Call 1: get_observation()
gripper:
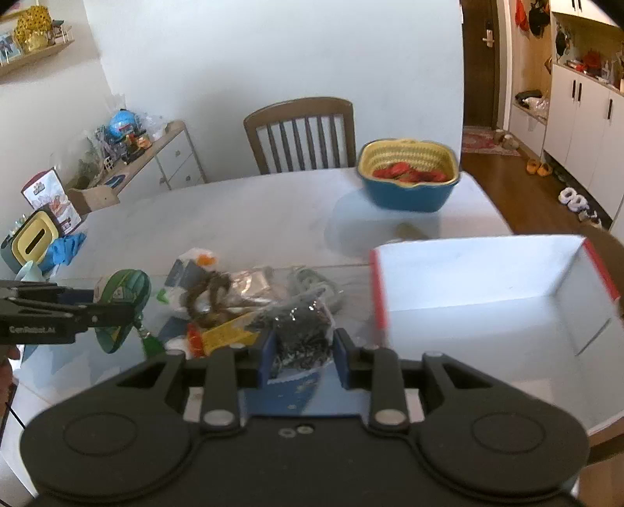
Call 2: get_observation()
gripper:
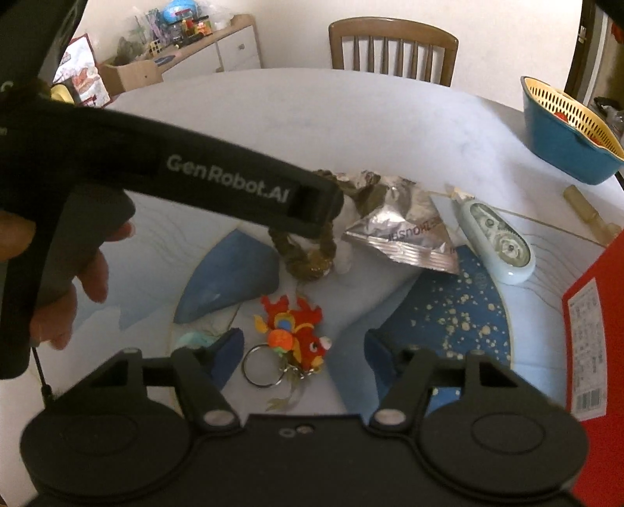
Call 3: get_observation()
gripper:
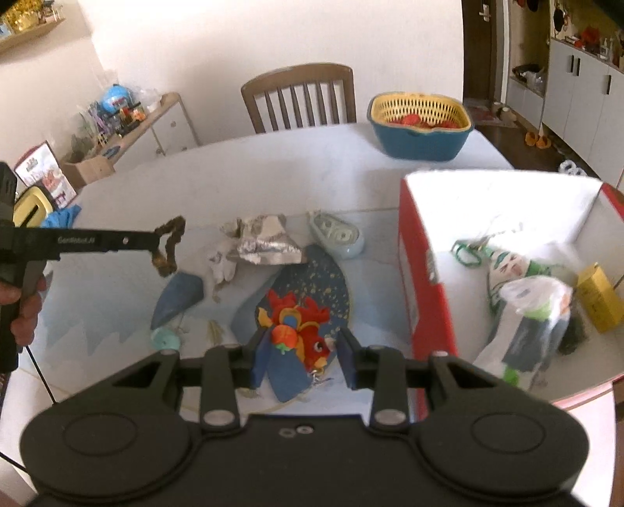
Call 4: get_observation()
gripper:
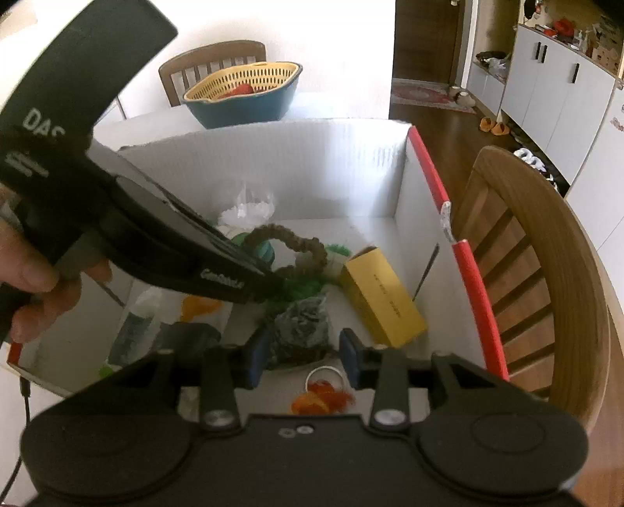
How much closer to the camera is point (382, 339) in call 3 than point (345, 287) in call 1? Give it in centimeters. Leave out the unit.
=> 12.4
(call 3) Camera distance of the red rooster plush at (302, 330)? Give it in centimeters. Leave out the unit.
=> 14.5
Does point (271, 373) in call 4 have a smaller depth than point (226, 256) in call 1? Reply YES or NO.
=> YES
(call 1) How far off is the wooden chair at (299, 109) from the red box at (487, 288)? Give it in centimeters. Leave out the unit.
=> 104.2
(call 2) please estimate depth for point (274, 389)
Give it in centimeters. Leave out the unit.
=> 16.9
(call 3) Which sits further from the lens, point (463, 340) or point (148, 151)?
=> point (148, 151)
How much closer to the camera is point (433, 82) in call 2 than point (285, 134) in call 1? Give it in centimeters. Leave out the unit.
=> 32.1
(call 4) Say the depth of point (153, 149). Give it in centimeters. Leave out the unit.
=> 22.1
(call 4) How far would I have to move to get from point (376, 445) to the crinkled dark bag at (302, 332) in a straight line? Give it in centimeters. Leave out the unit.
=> 15.3
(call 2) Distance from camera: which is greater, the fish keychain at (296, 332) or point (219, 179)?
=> fish keychain at (296, 332)
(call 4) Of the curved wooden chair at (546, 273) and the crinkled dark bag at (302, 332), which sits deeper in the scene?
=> curved wooden chair
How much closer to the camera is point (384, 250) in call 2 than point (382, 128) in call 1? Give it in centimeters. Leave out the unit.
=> 98.4
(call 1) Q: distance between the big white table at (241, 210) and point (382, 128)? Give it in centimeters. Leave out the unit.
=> 91.7
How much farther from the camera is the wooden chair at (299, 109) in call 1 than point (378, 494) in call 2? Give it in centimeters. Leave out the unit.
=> 102.7
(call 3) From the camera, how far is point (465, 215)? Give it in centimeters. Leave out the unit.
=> 27.4
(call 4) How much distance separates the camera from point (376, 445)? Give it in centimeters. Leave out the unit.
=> 4.9
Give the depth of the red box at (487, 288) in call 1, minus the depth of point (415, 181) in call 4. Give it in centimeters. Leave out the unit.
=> 10.3
